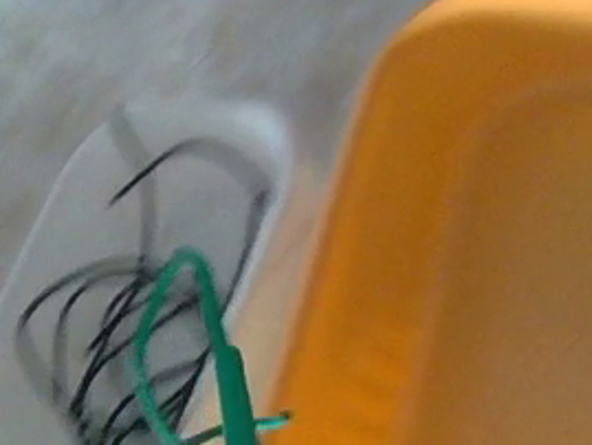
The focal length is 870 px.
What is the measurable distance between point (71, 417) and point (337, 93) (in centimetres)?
21.6

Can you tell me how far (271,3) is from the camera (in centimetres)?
52.7

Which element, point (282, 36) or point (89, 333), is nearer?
point (89, 333)

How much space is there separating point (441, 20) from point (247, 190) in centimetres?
13.6

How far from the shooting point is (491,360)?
0.330 meters

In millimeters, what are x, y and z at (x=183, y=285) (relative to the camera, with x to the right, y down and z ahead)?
(-58, 33, 449)

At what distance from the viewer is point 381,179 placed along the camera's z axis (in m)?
0.345

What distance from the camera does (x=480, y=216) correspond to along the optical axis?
0.362 m

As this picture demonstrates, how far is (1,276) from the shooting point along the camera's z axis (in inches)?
22.35

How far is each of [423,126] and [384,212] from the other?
43mm

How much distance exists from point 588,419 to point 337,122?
0.205 m

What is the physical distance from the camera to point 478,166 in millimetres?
373

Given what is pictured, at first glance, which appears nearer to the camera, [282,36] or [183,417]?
[183,417]

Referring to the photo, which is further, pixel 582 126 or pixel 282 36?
pixel 282 36

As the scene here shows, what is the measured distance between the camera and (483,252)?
1.161 feet

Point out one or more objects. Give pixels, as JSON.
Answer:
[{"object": "black cables", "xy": [84, 355]}]

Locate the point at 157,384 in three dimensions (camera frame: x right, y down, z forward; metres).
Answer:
(-0.069, 0.080, 0.427)

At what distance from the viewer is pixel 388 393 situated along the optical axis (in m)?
0.341
